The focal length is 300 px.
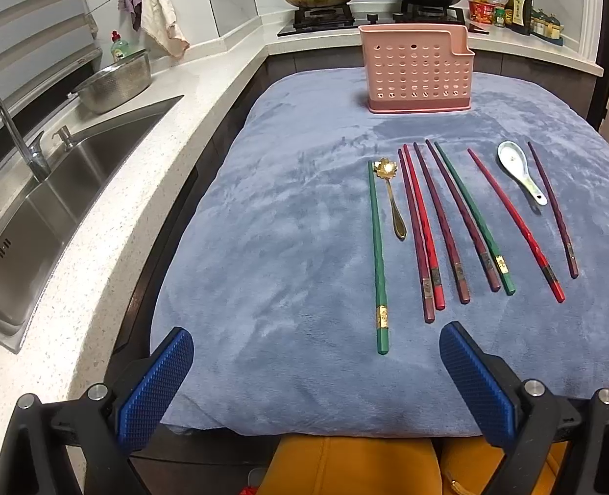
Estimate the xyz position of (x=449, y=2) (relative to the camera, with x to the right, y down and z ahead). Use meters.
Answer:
(0.543, -0.928, 0.758)

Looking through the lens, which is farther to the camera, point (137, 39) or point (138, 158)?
point (137, 39)

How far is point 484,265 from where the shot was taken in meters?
0.244

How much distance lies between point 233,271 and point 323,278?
9.0cm

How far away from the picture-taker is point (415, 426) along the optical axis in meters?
0.185

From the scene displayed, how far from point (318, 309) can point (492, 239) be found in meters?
0.185

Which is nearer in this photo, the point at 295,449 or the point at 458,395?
the point at 458,395

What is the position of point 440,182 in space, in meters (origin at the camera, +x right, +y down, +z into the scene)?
(0.160, -0.077, 0.325)

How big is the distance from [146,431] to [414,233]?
27.5 cm

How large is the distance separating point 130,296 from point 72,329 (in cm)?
7.7

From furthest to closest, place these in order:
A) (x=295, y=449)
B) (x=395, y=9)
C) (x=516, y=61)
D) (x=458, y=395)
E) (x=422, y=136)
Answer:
1. (x=395, y=9)
2. (x=516, y=61)
3. (x=422, y=136)
4. (x=295, y=449)
5. (x=458, y=395)

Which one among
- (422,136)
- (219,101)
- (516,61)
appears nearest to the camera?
(422,136)

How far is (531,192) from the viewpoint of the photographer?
27.3cm

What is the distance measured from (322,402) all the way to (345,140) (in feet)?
1.127

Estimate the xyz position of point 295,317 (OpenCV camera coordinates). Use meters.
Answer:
(-0.008, 0.060, 0.253)

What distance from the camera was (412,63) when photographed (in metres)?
0.385

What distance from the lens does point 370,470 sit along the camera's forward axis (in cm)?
18.1

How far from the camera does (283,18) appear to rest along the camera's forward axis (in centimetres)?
114.2

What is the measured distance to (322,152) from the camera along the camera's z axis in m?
0.398

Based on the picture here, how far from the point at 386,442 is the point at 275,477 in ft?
0.316

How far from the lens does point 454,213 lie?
0.292 m

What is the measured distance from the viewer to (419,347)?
0.216 meters

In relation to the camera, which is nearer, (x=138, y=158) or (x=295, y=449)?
(x=295, y=449)
